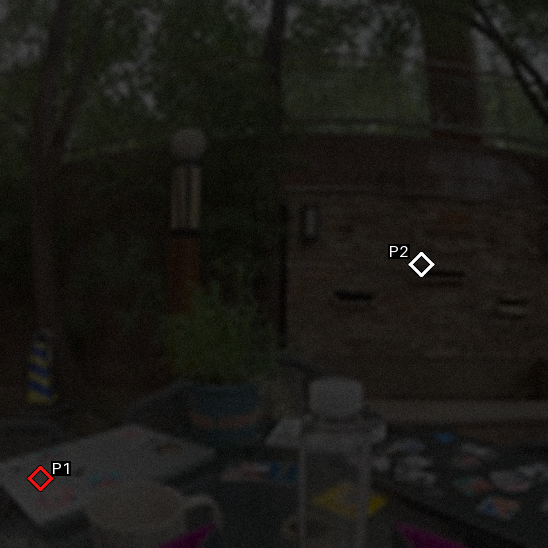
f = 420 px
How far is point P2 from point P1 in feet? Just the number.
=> 10.0
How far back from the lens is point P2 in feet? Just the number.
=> 10.1
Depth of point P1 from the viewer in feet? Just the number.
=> 1.5
